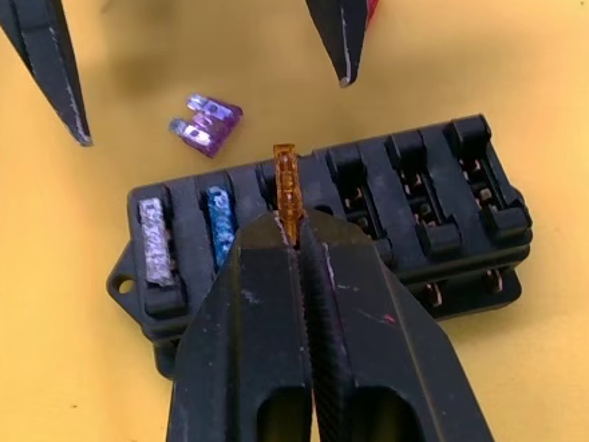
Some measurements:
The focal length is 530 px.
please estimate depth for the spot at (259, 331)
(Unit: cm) 6.5 centimetres.
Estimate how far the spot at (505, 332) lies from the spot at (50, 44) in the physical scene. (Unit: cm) 13.6 centimetres.
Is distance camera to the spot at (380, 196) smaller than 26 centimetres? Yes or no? Yes.
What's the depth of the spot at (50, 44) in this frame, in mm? 121 millimetres.
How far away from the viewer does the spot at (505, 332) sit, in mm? 142 millimetres.
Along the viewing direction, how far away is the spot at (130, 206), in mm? 126 millimetres.
